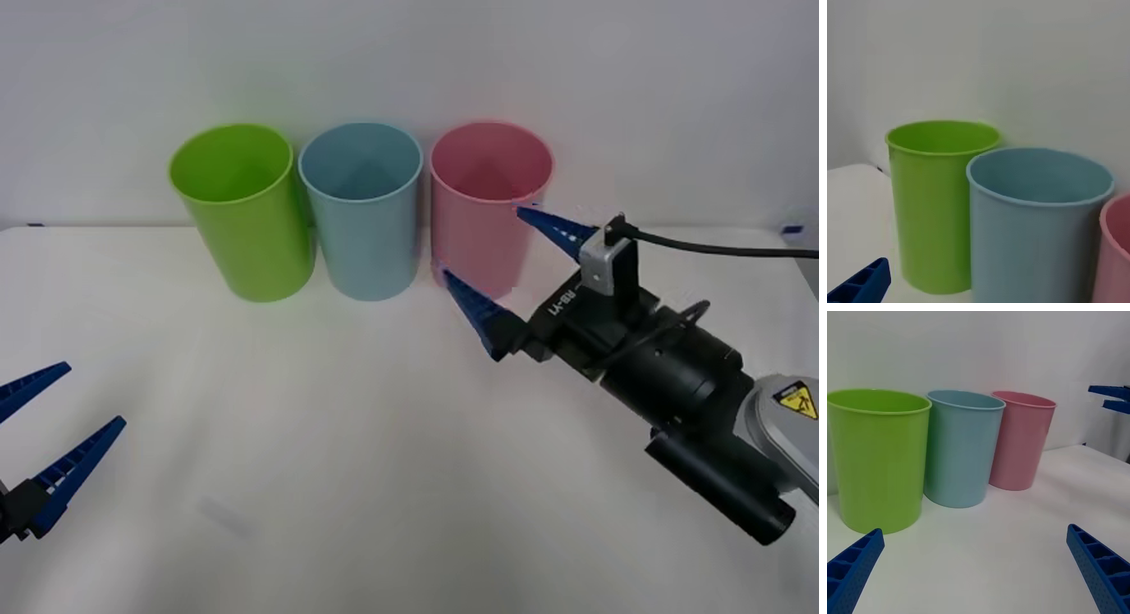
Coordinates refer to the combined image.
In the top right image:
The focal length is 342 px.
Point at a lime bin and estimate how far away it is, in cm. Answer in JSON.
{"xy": [940, 200], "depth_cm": 43.4}
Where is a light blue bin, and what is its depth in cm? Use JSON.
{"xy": [1038, 252], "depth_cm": 32.4}
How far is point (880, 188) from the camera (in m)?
0.802
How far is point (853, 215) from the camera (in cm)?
68.8
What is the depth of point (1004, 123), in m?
0.526
